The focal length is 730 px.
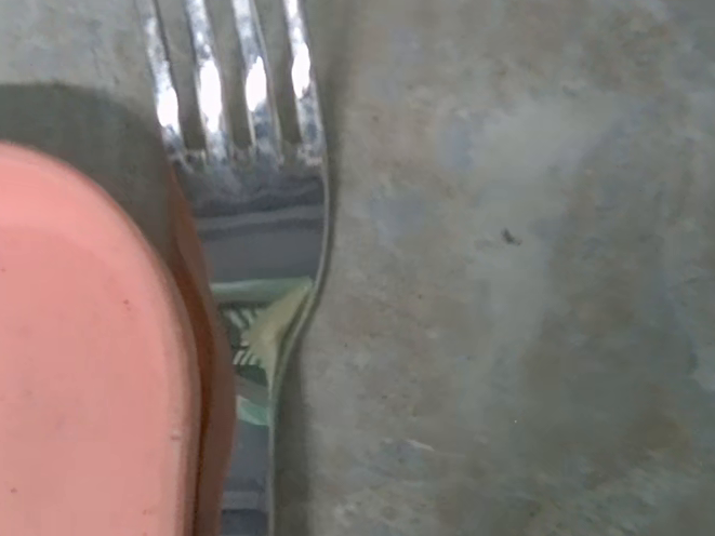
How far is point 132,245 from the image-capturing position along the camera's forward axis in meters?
0.101

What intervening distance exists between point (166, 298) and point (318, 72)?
35mm

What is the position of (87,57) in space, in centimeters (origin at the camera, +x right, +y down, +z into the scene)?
(-3.8, -2.7, 10.3)

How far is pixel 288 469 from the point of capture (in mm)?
98

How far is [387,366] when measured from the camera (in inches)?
3.88

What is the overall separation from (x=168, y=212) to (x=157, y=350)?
0.018m

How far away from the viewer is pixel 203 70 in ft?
0.332

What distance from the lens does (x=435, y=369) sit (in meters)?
0.098

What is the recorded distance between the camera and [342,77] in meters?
0.100

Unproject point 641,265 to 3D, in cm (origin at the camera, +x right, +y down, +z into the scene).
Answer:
(3.5, 0.0, 9.6)

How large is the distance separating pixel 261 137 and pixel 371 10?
21 mm

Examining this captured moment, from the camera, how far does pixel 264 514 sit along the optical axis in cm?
9.5

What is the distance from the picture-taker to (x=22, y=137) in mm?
104

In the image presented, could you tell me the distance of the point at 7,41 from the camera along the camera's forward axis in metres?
0.105

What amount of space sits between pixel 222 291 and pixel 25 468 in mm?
40

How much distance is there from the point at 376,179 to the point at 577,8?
3.1 cm

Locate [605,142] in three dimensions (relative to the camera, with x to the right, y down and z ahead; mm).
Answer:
(31, -14, 97)
